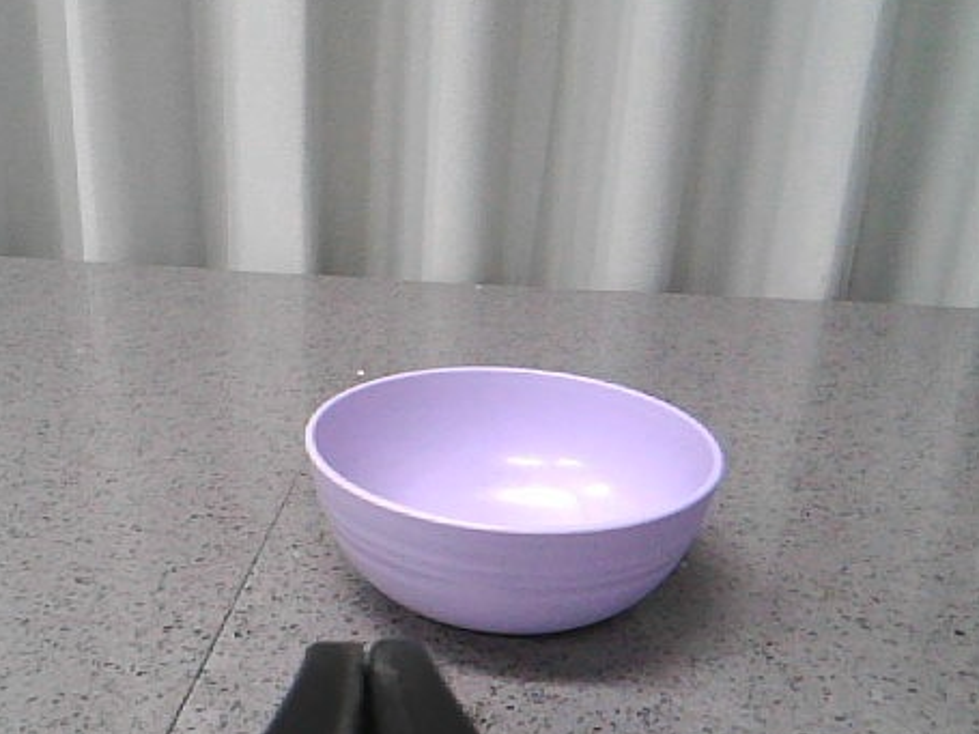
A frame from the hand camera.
How much do the fingers need to go left or right to get in line with the bowl (millimeters)? Tell me briefly.

Around 56 millimetres to the right.

Forward distance along the tool axis, fingertips to the bowl (millimeters)? Tell me briefly.

Approx. 264 millimetres.

